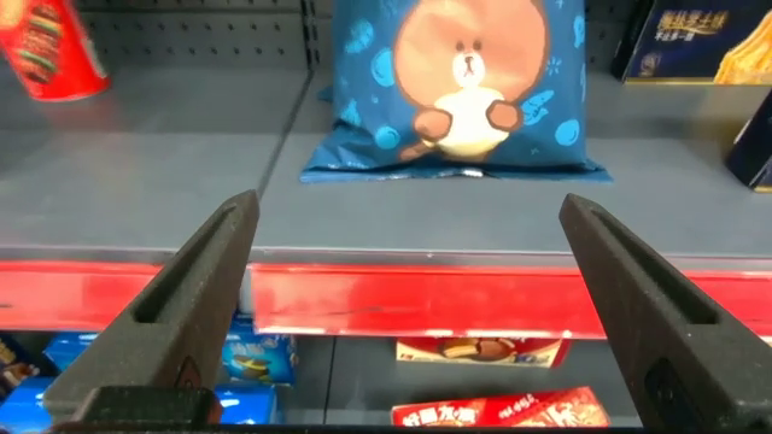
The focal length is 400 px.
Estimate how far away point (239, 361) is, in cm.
52.0
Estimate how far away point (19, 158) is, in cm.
28.5
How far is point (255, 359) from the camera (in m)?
0.52
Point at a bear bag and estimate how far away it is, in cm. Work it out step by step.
Pixel: (452, 83)
Edges: (333, 91), (585, 91)
Span in the image = 585 - 333 = 252 px
Actual span ≈ 14.7 cm
Distance from the camera = focal length * actual span / span in the image = 400 * 14.7 / 252 = 23.3 cm
